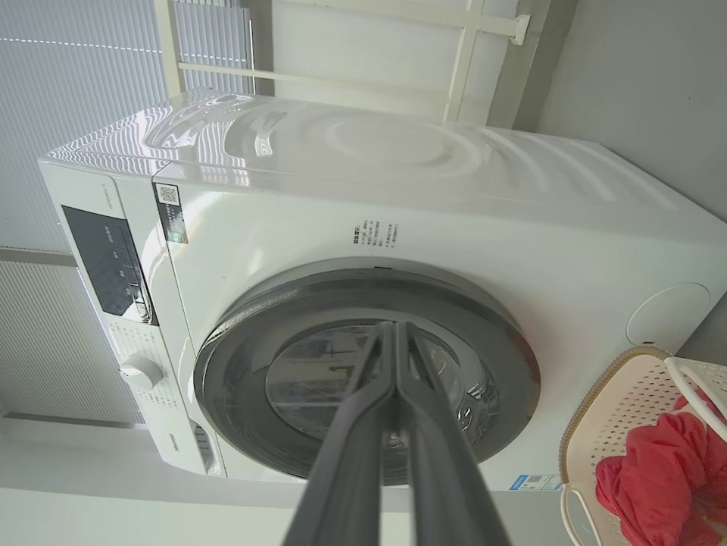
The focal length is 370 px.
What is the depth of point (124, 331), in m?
0.490
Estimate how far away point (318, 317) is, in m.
0.428
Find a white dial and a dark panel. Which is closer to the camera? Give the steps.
White dial: at (139, 371), depth ≈ 51.7 cm
Dark panel: at (107, 262), depth ≈ 43.0 cm
Depths: 43.0 < 51.7
Closer to the camera: dark panel
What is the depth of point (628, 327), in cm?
47.1
